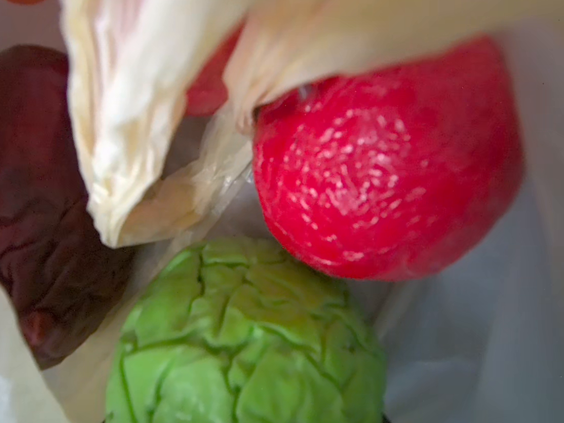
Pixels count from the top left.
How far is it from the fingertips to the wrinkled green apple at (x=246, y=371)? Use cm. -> 4.2cm.
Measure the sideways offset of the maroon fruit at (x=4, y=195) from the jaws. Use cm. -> 6.3cm to the left.
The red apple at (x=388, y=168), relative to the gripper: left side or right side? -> Right.
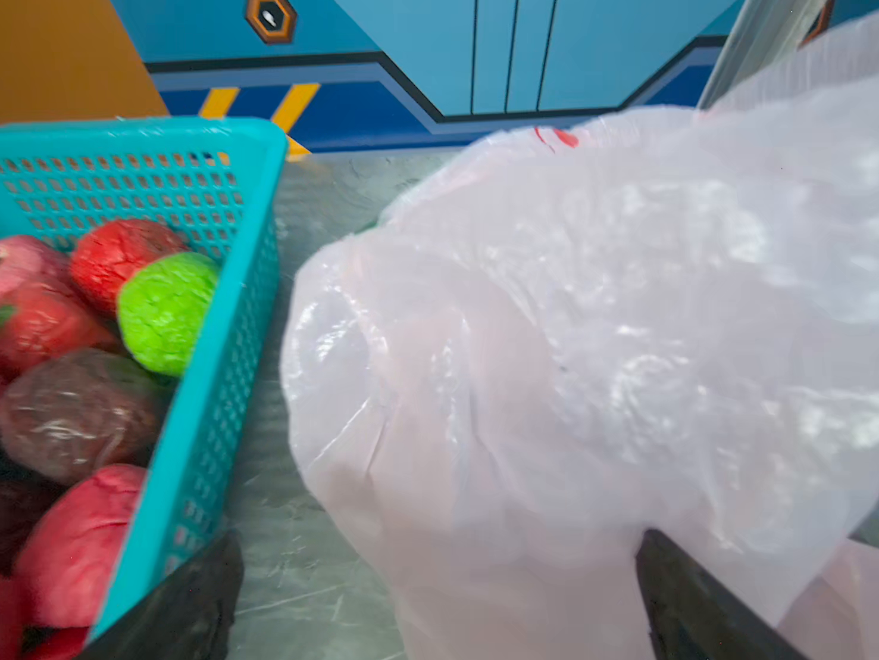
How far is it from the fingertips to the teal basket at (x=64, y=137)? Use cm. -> 36.1cm.
